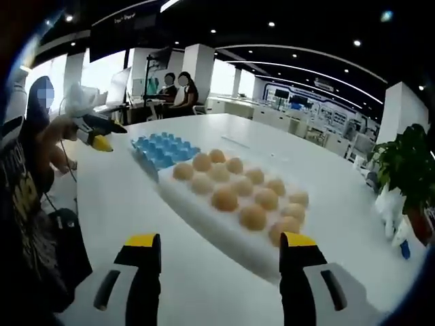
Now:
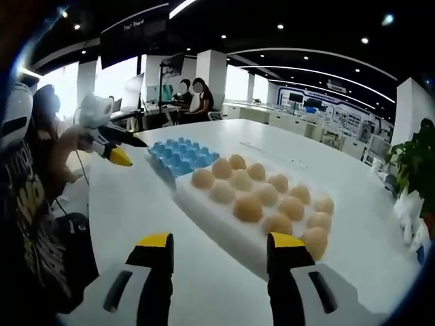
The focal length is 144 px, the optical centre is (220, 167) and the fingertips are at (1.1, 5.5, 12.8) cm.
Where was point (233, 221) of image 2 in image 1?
[210, 210]
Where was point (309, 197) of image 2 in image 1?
[284, 190]
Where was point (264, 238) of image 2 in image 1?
[239, 225]
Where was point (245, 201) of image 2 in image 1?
[222, 192]
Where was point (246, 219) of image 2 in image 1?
[222, 208]
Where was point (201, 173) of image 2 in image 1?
[182, 167]
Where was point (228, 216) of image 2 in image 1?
[205, 206]
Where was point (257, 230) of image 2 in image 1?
[233, 219]
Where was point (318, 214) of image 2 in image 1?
[292, 205]
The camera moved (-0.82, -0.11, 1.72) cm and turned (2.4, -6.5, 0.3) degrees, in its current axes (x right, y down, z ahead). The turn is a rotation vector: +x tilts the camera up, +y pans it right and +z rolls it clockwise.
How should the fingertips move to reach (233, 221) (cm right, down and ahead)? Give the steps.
In image 1: (210, 210)
Lens distortion: small
Corrected for the turn = (210, 210) rotated by (-2.4, 6.5, -0.3) degrees = (227, 217)
Parallax in x = 227 - 233 = -6 px, too small to triangulate
Depth by eye ≈ 18.5 cm
Right of the camera ≈ 1.8 cm
Down from the camera ≈ 7.3 cm
Offset = (right, down, depth) - fingertips = (1.8, 7.3, 18.5) - (1.1, 5.5, 12.8) = (0.7, 1.8, 5.7) cm
Between the fingers? no
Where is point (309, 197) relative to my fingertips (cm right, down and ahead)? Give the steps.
In image 1: (284, 190)
Lens distortion: too large to triangulate
Depth by eye ≈ 21.7 cm
Right of the camera ≈ 16.0 cm
Down from the camera ≈ 5.4 cm
Offset = (right, down, depth) - fingertips = (16.0, 5.4, 21.7) - (1.1, 5.5, 12.8) = (14.9, -0.1, 8.9) cm
Between the fingers? no
